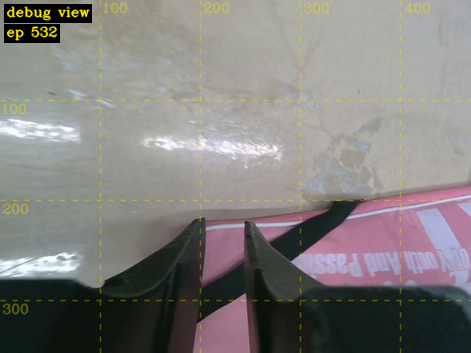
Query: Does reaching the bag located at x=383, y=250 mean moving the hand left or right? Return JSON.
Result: {"result": "right"}
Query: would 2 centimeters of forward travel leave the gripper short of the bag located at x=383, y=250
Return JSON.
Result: {"result": true}
